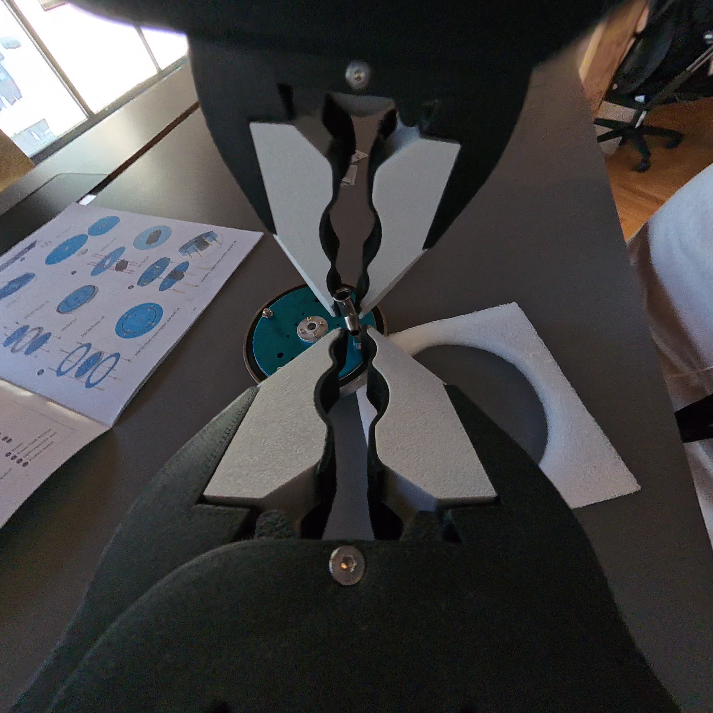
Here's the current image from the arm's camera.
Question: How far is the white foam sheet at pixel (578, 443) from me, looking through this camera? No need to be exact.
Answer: I'd say 15 cm.

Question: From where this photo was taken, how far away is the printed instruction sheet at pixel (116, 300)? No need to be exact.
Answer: About 27 cm.

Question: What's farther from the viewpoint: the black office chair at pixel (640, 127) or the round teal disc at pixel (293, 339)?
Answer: The black office chair is further.

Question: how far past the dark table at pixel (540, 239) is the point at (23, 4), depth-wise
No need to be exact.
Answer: 217 cm, approximately.

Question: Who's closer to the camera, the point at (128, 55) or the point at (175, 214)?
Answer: The point at (175, 214), I think.

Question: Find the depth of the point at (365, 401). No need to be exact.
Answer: 18 cm, roughly.

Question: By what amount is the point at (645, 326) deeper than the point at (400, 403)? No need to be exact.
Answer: The gap is 11 cm.

